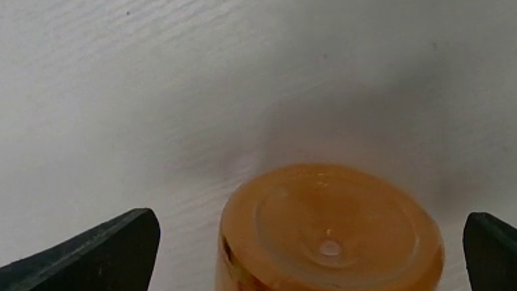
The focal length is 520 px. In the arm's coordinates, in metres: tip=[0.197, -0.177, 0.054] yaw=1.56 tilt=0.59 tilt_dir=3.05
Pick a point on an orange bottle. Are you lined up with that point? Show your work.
Orange bottle: at (330, 260)
Where the gripper would land: (310, 221)
Gap right in the picture ≈ 0.004 m
Gap up in the picture ≈ -0.003 m
Picture right, in the arm's axes = (cos(yaw), sin(yaw)) = (cos(1.56), sin(1.56)) = (0.011, 1.000)
Picture up, in the arm's axes = (-sin(yaw), cos(yaw)) = (-1.000, 0.011)
Move = gap right · picture right + gap up · picture up = 0.004 · (0.011, 1.000) + (-0.003) · (-1.000, 0.011) = (0.003, 0.004) m
New position = tip + move = (0.197, -0.177) + (0.003, 0.004) = (0.200, -0.173) m
Distance to move = √(0.003² + 0.004²) = 0.005 m
Lined up (within 0.02 m)? 0.005 < 0.02, so yes
